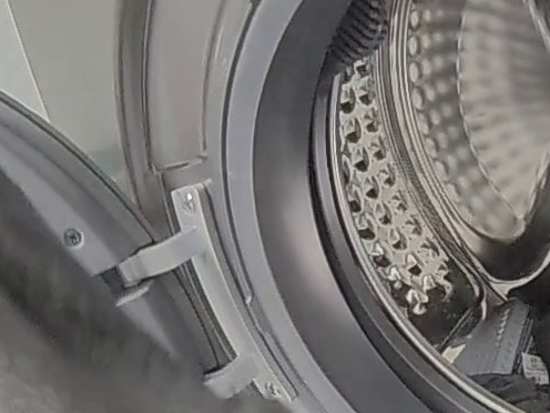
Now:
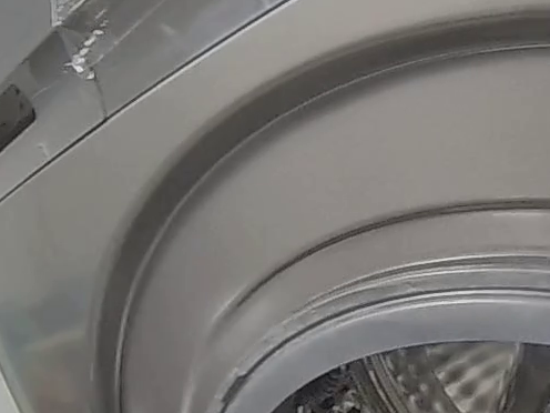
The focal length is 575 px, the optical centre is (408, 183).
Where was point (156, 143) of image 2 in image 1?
out of view
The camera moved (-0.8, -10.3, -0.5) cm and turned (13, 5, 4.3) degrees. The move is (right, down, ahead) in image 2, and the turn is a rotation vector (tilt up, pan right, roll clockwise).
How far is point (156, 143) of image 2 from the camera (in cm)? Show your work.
In image 1: out of view, so can't triangulate
Depth ≈ 20.0 cm
